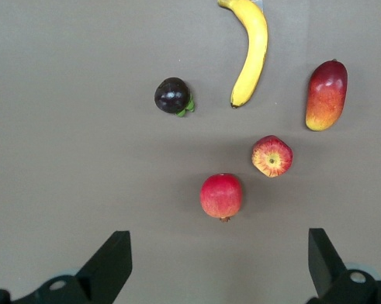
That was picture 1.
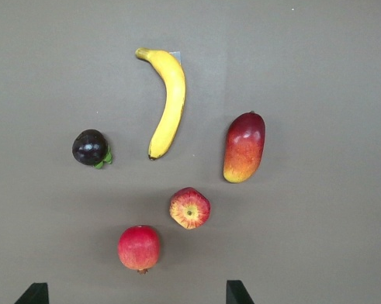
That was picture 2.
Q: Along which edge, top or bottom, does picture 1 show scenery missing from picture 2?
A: bottom
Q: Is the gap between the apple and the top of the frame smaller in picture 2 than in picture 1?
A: no
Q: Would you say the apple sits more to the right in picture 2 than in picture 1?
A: no
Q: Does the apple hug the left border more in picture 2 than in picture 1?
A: yes
